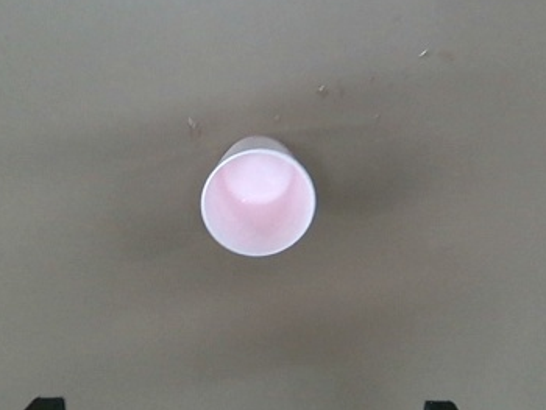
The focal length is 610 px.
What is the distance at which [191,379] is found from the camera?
54.8cm

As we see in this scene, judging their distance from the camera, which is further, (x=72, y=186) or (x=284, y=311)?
(x=284, y=311)

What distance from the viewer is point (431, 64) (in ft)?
1.510

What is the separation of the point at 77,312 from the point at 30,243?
2.81 inches

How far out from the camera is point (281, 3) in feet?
1.446

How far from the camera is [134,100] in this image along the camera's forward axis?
461 mm

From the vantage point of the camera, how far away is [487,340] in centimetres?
54.7

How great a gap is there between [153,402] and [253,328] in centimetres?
11.8

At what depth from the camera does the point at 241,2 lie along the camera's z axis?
439 mm

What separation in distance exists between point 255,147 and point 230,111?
0.221ft

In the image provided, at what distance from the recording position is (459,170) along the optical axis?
491mm

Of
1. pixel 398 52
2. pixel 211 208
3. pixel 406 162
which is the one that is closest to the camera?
pixel 211 208

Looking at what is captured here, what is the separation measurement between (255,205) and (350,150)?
8.8cm

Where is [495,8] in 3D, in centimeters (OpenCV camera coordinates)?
(16.8, -14.9, 44.7)

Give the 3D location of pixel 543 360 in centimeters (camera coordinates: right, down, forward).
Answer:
(25.1, 14.5, 55.8)

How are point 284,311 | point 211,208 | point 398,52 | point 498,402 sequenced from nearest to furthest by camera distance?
1. point 211,208
2. point 398,52
3. point 284,311
4. point 498,402

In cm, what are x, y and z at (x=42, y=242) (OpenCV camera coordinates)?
(-18.8, 3.0, 49.8)

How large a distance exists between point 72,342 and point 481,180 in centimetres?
37.4

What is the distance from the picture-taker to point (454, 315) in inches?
21.14

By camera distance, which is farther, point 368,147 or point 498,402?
point 498,402

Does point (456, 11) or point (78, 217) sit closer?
point (456, 11)

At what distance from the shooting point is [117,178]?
48.2 cm

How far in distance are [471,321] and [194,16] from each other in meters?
0.353
